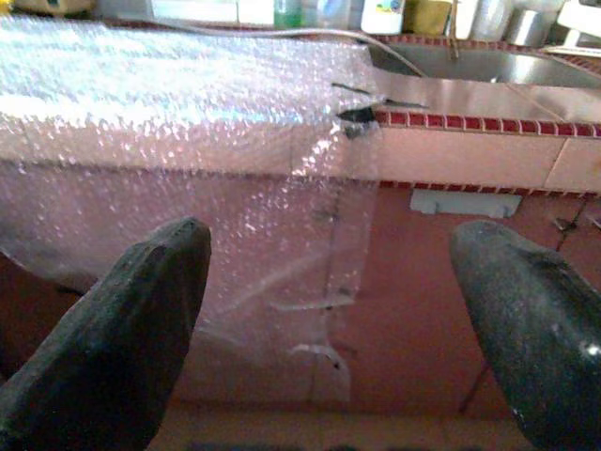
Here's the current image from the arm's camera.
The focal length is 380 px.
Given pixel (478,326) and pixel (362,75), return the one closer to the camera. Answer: Pixel (478,326).
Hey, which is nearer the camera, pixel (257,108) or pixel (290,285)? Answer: Pixel (257,108).
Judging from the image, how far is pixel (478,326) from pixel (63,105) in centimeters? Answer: Approx. 41.1 centimetres.
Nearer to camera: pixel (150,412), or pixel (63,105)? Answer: Pixel (150,412).
